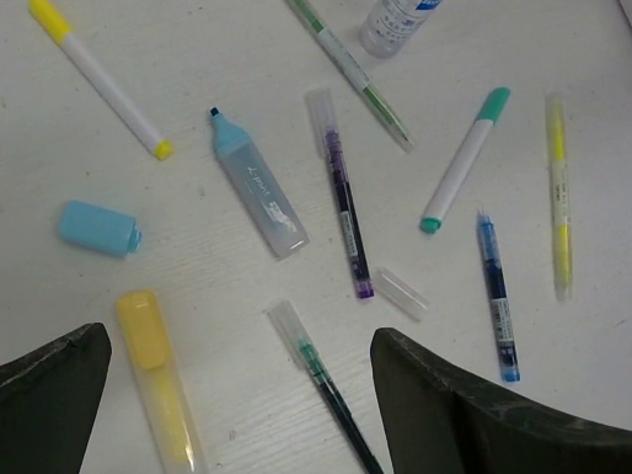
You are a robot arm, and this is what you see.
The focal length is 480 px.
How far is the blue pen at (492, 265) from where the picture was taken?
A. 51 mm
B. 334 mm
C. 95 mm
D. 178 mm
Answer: B
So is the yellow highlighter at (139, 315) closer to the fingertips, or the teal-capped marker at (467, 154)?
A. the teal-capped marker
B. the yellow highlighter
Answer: B
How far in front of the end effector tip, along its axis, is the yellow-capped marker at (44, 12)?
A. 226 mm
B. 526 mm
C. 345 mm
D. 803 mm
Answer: A
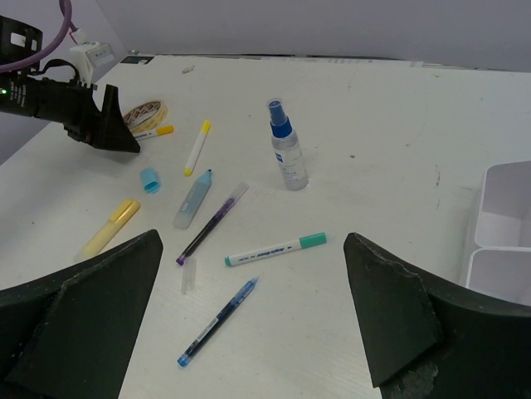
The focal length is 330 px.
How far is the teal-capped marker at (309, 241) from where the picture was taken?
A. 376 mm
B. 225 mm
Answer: A
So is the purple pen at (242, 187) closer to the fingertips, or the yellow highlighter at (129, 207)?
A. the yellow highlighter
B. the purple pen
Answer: B
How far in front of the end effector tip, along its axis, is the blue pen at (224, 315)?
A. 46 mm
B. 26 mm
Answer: A
